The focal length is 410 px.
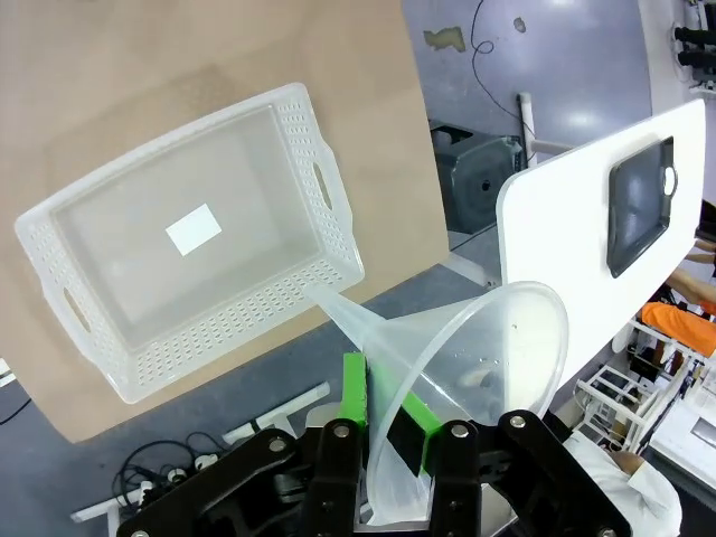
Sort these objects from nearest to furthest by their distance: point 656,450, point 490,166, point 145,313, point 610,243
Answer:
point 145,313
point 610,243
point 490,166
point 656,450

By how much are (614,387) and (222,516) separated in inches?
148.79

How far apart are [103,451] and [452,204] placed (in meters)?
1.58

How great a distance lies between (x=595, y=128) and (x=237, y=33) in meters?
2.41

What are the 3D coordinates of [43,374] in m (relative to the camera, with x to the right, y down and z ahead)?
(-0.367, 0.115, 0.354)

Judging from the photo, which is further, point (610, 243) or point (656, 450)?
point (656, 450)

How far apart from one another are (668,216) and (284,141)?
1.11 m

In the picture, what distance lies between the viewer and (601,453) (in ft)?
4.97

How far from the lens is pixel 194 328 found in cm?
42.3

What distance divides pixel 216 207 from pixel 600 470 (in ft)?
6.06

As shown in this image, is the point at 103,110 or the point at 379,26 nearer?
the point at 103,110

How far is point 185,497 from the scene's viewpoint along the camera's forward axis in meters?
0.08

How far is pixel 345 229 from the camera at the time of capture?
41.3 centimetres

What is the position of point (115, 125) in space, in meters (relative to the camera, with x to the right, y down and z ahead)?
(-0.240, -0.146, 0.326)

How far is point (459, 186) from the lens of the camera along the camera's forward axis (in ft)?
3.82

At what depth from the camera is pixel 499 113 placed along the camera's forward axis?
1.68 metres

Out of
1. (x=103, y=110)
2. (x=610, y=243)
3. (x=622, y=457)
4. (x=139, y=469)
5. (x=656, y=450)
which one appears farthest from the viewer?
(x=656, y=450)

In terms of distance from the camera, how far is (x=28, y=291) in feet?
1.07

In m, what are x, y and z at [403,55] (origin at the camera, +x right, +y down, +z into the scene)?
(0.053, -0.270, 0.446)

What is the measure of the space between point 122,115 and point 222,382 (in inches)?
49.44

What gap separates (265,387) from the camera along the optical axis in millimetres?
1520

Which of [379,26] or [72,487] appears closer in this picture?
[379,26]

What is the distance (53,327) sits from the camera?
35.0 centimetres
